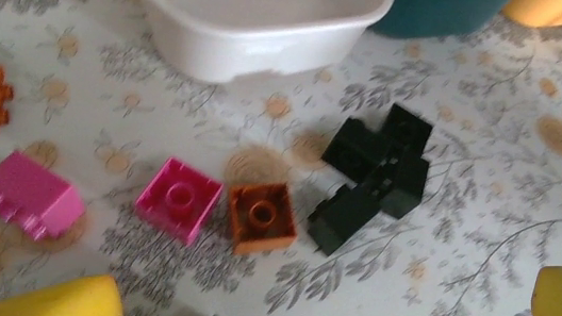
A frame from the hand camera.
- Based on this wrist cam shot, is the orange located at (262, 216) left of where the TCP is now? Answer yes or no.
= Yes
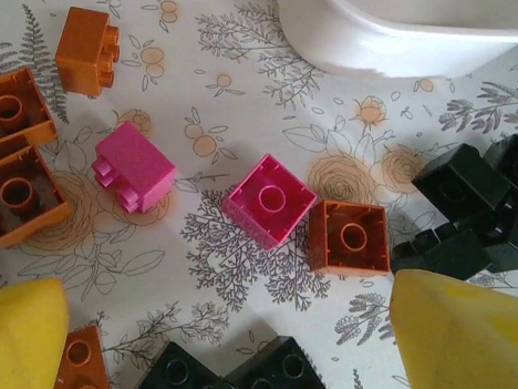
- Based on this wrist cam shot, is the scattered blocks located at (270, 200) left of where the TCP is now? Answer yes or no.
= No
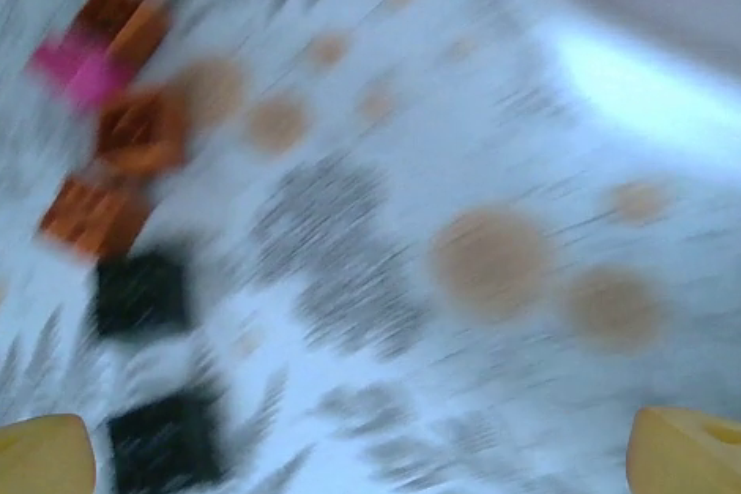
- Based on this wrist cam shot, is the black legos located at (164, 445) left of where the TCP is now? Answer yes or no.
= Yes
